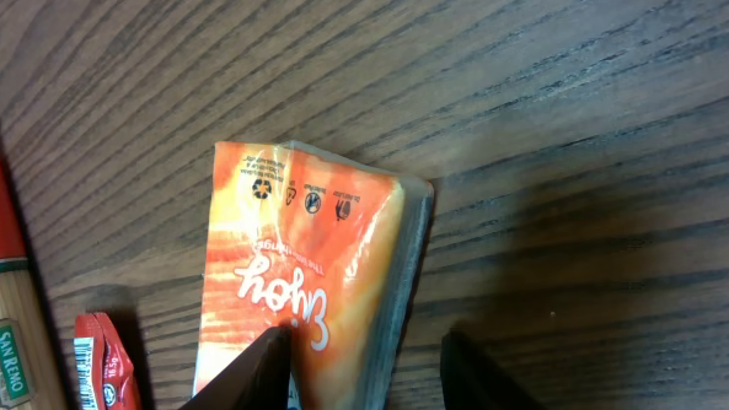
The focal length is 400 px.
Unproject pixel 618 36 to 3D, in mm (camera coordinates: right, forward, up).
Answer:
(54, 82, 36)

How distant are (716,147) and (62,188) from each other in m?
0.214

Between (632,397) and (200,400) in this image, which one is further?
(632,397)

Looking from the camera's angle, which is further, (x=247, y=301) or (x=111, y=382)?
(x=111, y=382)

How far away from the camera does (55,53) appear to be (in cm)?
16.1

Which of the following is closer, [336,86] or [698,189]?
[698,189]

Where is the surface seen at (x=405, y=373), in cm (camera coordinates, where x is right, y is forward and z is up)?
(1.1, 10.7, -4.5)

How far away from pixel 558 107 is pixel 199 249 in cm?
11.6

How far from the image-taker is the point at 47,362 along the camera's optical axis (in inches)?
6.50

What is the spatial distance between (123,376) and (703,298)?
0.565 feet

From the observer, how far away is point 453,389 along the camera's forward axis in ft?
0.273

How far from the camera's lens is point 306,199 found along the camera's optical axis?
0.087 meters

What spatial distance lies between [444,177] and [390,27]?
4.2 centimetres

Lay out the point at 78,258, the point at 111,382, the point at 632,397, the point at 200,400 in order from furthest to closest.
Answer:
the point at 78,258 > the point at 111,382 > the point at 632,397 > the point at 200,400

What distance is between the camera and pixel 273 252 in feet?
0.299

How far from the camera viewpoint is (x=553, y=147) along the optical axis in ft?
0.292

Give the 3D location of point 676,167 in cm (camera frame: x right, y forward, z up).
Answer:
(6.4, 8.0, 0.8)

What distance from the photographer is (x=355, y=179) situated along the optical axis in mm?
82

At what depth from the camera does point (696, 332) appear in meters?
0.080

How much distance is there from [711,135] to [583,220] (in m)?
0.028

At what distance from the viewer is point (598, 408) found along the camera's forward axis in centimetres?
8.8

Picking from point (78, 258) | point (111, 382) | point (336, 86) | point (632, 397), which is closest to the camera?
point (632, 397)

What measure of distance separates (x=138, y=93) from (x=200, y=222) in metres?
0.054
